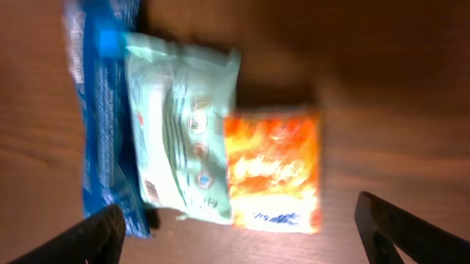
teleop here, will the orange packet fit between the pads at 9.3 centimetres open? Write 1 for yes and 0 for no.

1

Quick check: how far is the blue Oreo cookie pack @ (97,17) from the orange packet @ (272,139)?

about 12.8 centimetres

